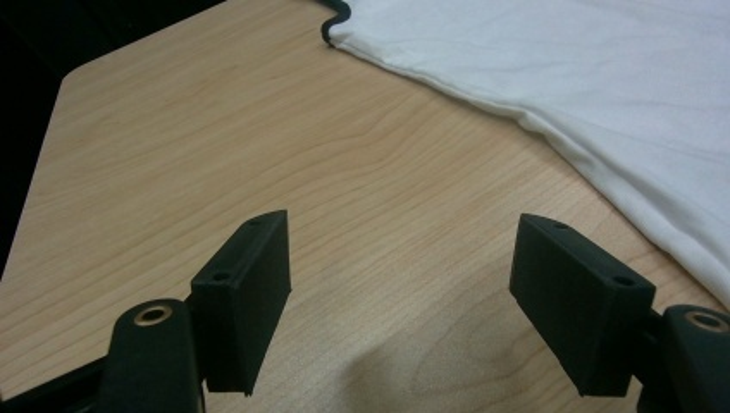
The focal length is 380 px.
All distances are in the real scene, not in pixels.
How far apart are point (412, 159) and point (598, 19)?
0.468ft

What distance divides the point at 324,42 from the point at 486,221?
8.36 inches

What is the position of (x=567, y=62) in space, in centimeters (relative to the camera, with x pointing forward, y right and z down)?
(19.0, 10.3, -7.4)

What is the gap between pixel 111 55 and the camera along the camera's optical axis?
1.342ft

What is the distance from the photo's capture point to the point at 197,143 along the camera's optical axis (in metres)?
0.234

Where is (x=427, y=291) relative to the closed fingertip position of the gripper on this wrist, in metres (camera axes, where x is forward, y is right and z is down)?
(0.014, 0.012, 0.021)

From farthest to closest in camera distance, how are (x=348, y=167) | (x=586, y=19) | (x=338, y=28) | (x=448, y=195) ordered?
(x=338, y=28), (x=586, y=19), (x=348, y=167), (x=448, y=195)

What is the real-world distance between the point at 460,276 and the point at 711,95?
5.13 inches

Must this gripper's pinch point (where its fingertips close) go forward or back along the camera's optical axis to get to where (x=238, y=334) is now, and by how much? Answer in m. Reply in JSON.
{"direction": "back", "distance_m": 0.045}

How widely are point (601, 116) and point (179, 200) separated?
20.7 cm

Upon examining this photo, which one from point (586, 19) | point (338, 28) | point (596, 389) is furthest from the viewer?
point (338, 28)

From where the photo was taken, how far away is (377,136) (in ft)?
0.628

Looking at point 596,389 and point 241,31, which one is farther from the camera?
point 241,31

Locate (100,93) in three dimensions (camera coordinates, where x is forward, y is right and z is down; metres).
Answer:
(0.340, -0.242, -0.104)

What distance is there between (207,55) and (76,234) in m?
0.200

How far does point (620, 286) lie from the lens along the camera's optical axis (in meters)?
0.063

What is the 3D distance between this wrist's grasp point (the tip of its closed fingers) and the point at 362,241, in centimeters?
3.8

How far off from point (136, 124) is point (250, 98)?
9.5cm

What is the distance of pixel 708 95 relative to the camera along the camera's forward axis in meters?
0.151

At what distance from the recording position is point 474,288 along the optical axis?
12.4 centimetres

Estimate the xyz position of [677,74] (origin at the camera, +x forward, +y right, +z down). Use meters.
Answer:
(0.164, 0.138, -0.058)

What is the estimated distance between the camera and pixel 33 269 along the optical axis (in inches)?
7.56

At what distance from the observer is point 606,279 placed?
0.213 feet

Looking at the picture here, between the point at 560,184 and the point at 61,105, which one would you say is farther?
the point at 61,105

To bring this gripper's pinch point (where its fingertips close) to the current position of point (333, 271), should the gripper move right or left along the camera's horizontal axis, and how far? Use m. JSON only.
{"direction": "left", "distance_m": 0.022}

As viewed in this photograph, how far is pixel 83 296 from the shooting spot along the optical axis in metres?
0.169
